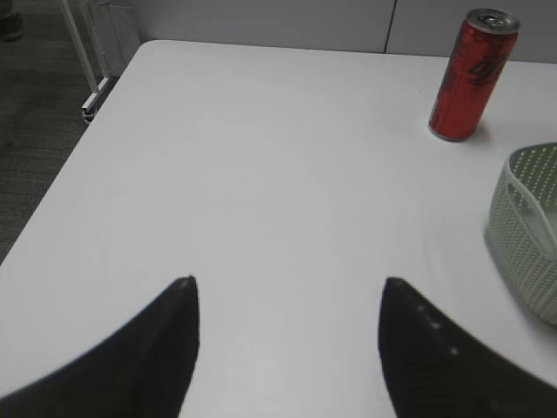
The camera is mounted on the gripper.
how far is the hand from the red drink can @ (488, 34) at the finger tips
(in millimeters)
419
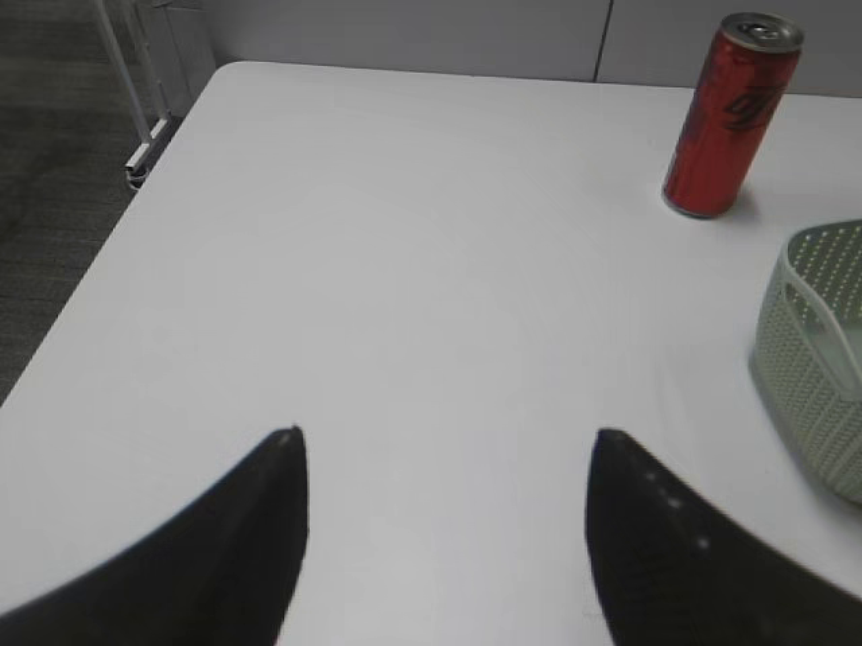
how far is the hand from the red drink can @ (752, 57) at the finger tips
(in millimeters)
419
